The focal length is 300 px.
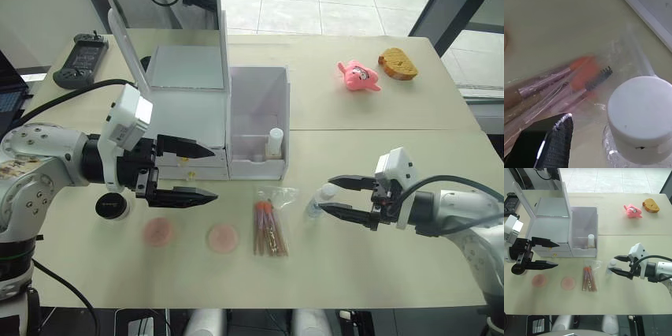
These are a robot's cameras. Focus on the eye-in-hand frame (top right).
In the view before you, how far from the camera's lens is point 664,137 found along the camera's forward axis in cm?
8.5

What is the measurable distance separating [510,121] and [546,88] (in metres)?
0.03

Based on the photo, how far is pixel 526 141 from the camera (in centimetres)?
7.9

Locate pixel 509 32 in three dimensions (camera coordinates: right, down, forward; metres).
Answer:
(-0.068, -0.045, 0.271)

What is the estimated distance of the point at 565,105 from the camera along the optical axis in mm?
208

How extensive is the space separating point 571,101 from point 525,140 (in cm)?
13.0

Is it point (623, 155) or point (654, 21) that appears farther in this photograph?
point (654, 21)

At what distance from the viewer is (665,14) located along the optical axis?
211 millimetres

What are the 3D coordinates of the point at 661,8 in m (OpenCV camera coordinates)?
(0.053, -0.054, 0.213)

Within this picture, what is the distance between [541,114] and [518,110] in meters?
0.02

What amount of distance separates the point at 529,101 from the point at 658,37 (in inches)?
4.22

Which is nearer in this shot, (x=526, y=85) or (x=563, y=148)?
(x=563, y=148)

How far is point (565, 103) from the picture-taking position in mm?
209

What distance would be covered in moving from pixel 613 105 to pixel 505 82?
0.16 m

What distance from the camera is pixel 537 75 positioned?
0.769 ft

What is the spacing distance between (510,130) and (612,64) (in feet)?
0.29

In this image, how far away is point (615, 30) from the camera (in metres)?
0.25

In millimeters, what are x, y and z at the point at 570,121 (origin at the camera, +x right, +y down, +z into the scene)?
(-6, 14, 113)

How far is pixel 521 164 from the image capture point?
6.9 cm

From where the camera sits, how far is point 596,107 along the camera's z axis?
207mm

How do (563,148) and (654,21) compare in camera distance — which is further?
(654,21)
